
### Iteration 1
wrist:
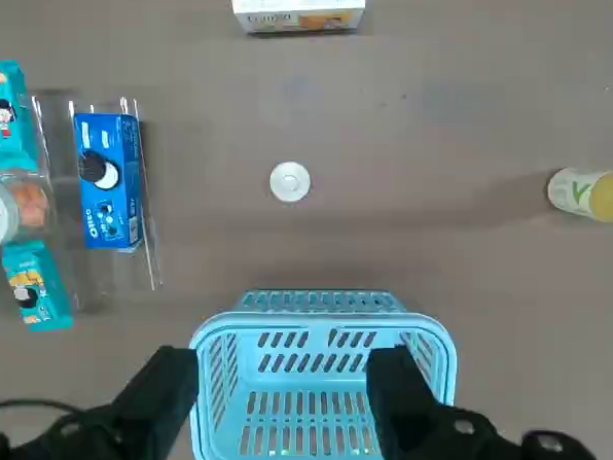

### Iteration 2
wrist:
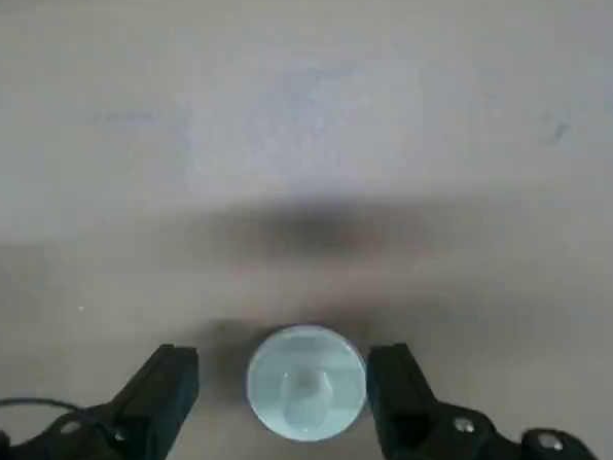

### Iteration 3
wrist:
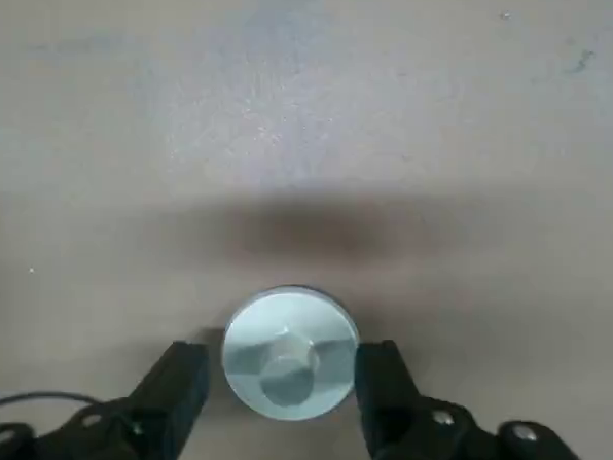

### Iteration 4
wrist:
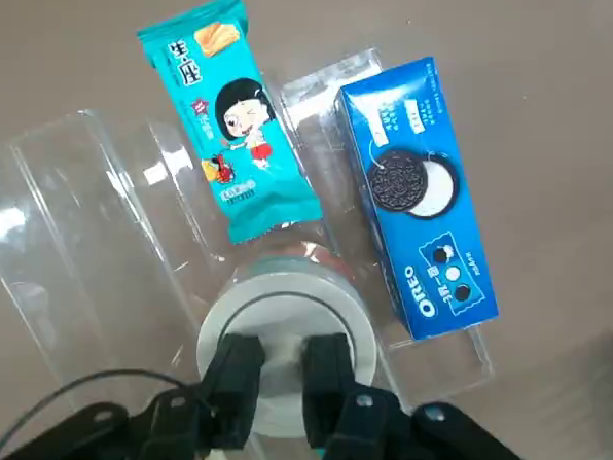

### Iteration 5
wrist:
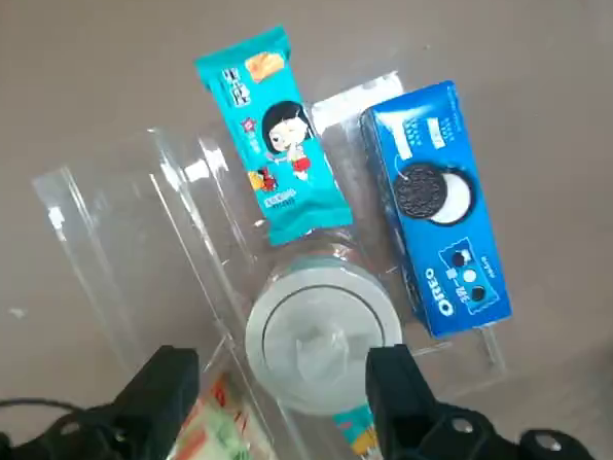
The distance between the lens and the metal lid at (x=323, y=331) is 19.5 cm.
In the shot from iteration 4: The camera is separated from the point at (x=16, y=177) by 32.5 cm.
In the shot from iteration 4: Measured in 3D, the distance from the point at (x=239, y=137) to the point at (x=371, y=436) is 15.6 cm.
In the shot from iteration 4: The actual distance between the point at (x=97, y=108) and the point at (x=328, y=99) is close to 18.6 cm.
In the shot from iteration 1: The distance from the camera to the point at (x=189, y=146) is 58.7 cm.
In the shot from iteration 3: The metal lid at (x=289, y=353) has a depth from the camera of 16.7 cm.
